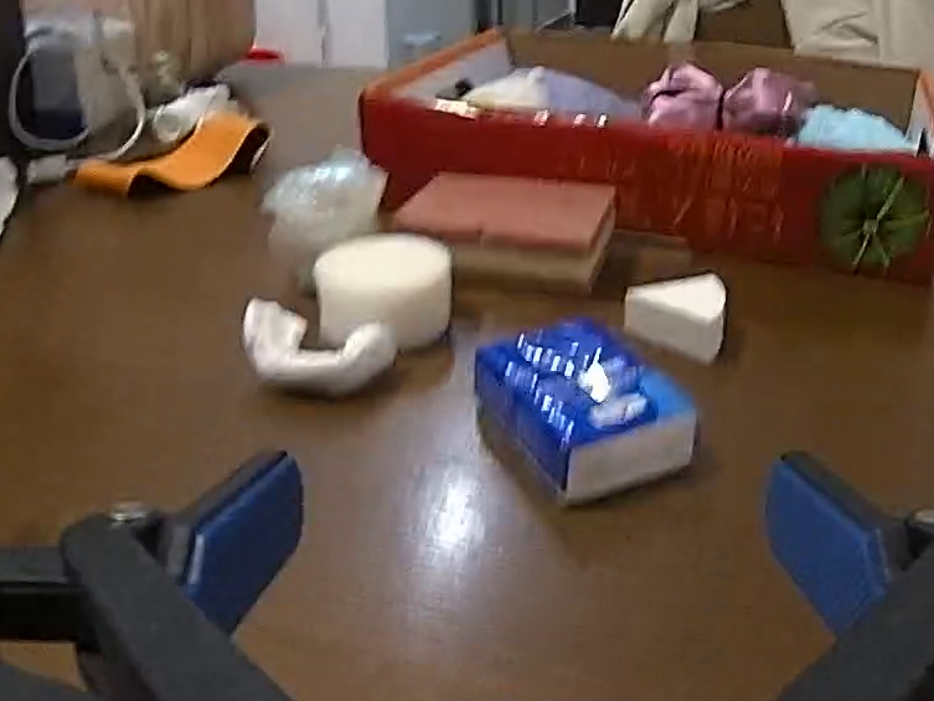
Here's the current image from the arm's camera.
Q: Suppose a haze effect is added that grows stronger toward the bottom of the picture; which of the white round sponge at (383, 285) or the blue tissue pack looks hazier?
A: the blue tissue pack
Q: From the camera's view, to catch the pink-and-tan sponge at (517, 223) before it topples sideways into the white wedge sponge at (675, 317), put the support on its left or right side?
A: right
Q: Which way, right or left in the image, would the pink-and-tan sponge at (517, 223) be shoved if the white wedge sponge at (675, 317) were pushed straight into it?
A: left
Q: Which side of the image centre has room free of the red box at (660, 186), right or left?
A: left
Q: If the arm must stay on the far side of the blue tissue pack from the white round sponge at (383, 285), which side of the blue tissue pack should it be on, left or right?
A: right
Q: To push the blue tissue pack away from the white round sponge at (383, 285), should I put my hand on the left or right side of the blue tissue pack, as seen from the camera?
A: left
